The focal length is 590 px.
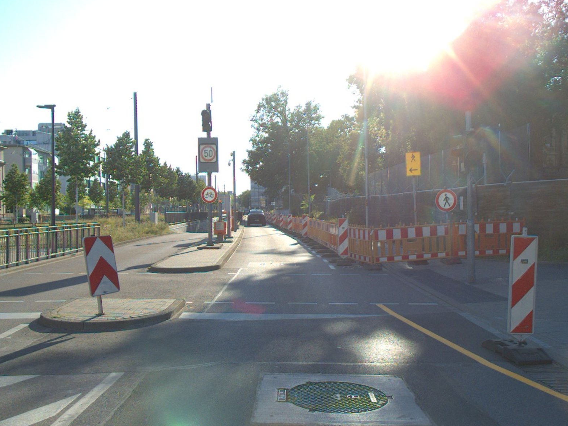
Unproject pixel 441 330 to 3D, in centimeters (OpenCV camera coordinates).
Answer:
(205, 146, 761)

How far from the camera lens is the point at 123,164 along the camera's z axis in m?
36.2

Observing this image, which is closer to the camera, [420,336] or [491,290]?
[420,336]

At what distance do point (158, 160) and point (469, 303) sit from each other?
130 ft

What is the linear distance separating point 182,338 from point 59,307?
2.51 metres

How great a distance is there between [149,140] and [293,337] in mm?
41877

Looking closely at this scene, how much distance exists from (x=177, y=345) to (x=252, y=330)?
1137 mm

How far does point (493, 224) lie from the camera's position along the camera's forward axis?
16.0m

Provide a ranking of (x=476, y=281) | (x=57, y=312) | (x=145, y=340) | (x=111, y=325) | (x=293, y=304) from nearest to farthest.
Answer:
(x=145, y=340) < (x=111, y=325) < (x=57, y=312) < (x=293, y=304) < (x=476, y=281)

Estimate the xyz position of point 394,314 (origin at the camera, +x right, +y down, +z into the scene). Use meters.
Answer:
(1.68, 1.48, 8.94)

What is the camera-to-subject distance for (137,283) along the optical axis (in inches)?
485

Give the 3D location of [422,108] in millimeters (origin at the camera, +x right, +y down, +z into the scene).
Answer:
(8216, -5933, 34647)

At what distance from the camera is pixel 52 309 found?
8.50 m

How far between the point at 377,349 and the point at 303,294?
453 centimetres

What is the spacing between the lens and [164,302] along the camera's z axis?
9.22 meters

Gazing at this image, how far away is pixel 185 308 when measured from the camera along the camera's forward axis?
364 inches

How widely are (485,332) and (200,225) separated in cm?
7009

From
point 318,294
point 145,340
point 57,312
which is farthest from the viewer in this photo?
point 318,294

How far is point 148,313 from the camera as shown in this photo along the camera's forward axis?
8.23 m

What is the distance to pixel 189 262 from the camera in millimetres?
16076

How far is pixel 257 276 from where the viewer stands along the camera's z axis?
1395cm

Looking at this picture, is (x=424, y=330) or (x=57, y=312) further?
(x=57, y=312)

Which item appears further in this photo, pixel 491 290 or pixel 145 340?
pixel 491 290
